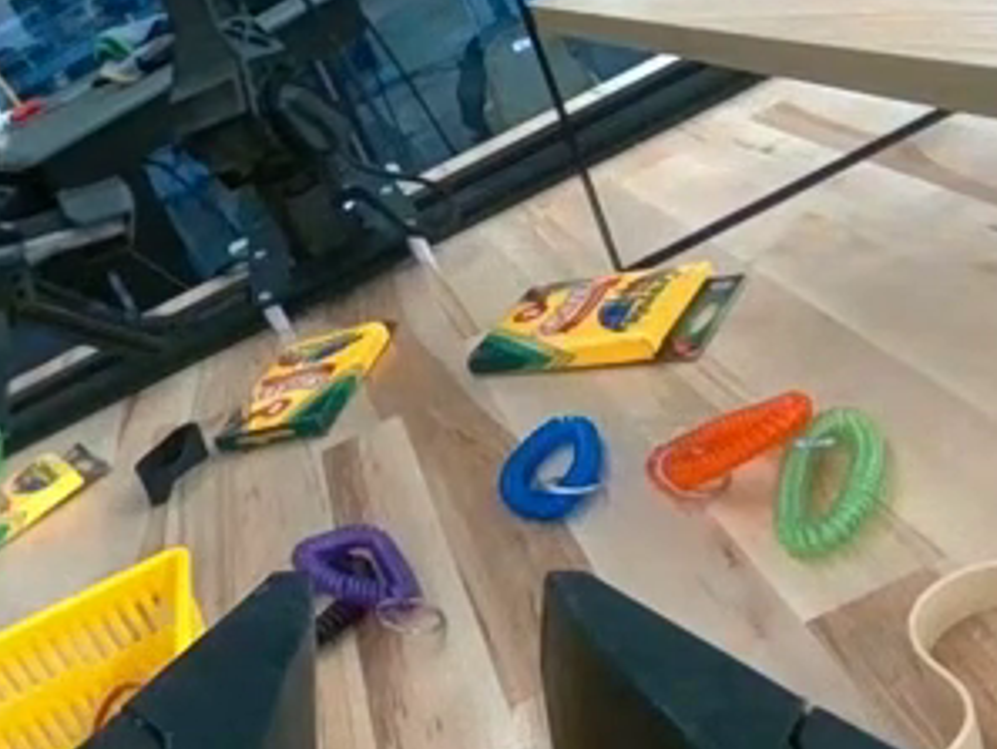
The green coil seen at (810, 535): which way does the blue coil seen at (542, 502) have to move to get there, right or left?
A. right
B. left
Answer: A. right
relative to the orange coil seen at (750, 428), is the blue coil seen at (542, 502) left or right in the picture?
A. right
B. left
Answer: B. left
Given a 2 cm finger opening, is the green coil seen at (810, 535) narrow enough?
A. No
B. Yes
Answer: A. No
